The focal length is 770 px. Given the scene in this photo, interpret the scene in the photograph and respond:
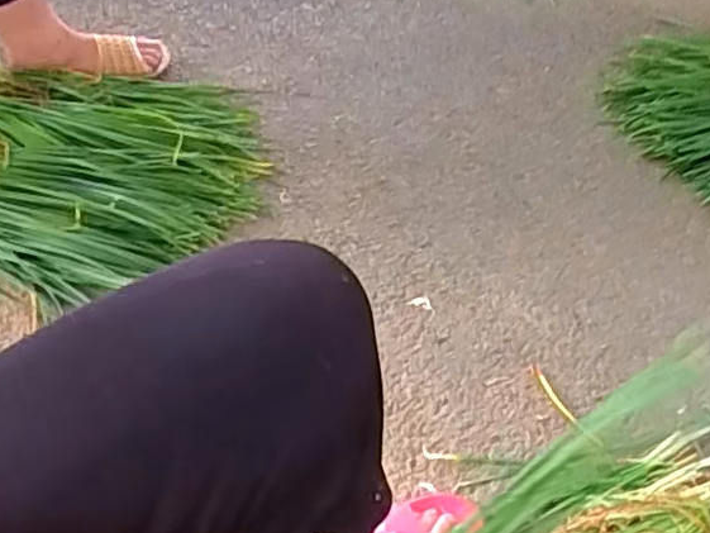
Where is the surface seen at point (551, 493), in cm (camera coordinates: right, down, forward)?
(22.5, 25.9, 87.3)

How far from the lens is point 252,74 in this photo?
67.61 inches

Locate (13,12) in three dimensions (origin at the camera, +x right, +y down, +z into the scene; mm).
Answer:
(-668, -501, 1542)

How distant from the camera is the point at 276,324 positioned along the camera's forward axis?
36.7cm

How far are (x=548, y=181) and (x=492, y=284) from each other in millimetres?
276

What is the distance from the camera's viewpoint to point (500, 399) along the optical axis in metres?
0.95

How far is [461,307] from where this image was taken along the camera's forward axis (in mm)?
1077

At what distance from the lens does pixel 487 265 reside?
1136mm

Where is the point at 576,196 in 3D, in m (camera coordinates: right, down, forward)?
(0.370, -0.116, 1.250)

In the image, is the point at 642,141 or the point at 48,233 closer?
the point at 48,233

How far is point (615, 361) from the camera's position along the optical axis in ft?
3.28

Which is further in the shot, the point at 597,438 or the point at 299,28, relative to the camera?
the point at 299,28

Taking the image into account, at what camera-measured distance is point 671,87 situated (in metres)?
1.42

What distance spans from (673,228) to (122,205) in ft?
2.77

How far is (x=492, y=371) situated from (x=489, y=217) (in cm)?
31.3

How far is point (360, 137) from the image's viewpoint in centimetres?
143.1

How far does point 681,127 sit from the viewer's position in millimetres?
1343

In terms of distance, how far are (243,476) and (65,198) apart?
88.3cm

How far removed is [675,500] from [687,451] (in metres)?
0.15

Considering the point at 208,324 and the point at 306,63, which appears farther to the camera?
the point at 306,63

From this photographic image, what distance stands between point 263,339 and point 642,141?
3.792ft

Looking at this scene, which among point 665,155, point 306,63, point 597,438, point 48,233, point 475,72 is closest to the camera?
point 597,438

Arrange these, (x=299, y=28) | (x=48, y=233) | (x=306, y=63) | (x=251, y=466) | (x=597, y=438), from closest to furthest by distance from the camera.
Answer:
1. (x=251, y=466)
2. (x=597, y=438)
3. (x=48, y=233)
4. (x=306, y=63)
5. (x=299, y=28)
